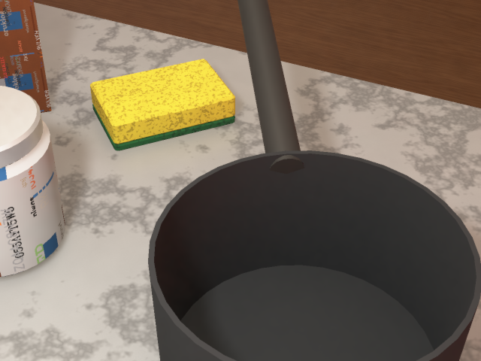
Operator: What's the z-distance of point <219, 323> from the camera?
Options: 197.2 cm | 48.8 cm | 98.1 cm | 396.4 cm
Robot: 48.8 cm
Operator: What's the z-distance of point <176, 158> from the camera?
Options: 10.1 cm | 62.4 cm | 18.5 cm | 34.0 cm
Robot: 62.4 cm
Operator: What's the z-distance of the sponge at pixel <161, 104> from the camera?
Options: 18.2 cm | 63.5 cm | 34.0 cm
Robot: 63.5 cm
